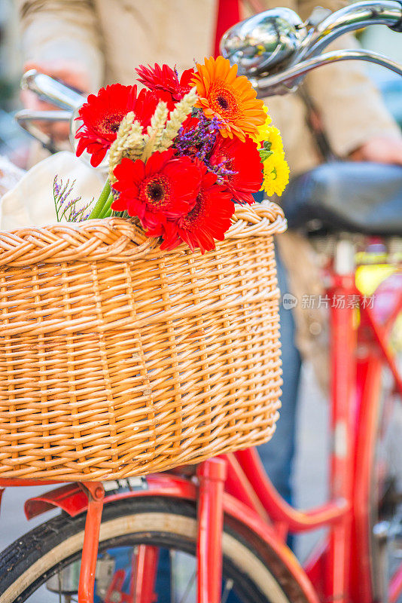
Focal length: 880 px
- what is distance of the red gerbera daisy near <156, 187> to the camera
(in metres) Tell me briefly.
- Close to 0.769 m.
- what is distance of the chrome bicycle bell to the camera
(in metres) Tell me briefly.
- Close to 0.928 m.
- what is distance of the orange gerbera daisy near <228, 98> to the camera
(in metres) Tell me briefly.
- Close to 0.802 m.
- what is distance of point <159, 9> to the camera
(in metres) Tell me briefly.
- Close to 1.322 m.
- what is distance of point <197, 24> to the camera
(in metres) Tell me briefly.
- Close to 1.347 m.
